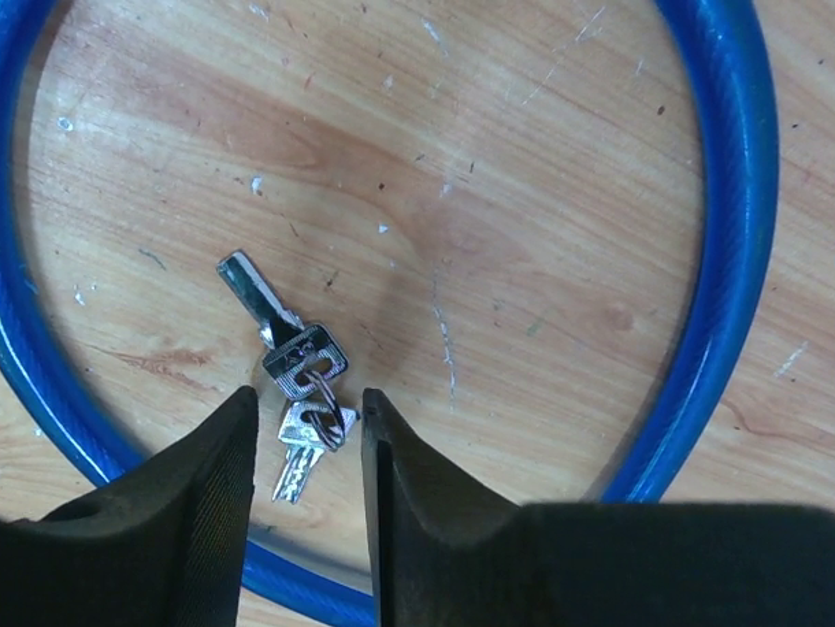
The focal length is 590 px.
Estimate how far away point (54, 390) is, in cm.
14.2
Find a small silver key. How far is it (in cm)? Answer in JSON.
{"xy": [299, 434], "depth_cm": 15.8}
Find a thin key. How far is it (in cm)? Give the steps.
Pixel: (278, 321)
Endpoints: (226, 257), (289, 340)
Apparent size = √((289 − 226)² + (340 − 257)²) = 104 px
Actual size ≈ 2.5 cm
Depth = focal length × actual size / apparent size = 590 × 2.5 / 104 = 14.2 cm
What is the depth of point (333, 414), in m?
0.154
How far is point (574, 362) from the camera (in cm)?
15.2
